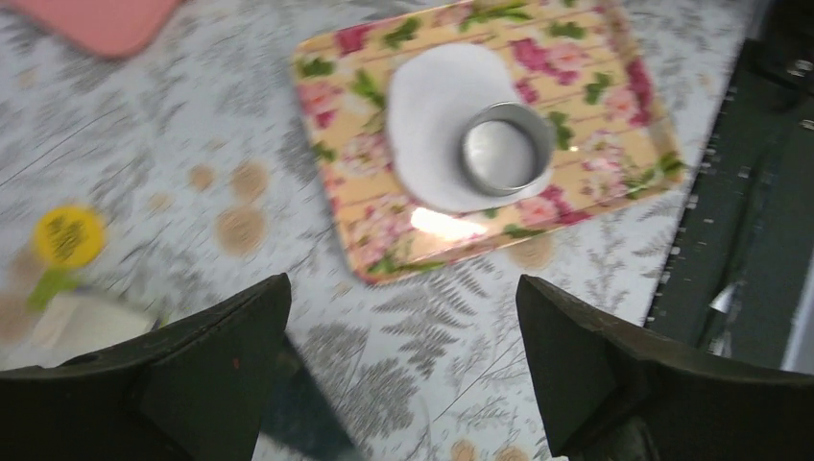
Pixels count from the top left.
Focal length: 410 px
To slide the tray located at 563,42 toward the centre of the photo, which side of it should you push on, left or right?
right
Going by the picture, should the yellow disc be shifted right or left to make it more off-centre?
left
After a vertical flip (top swapped with bottom), which half of the image would the yellow disc be in, left or right?
left
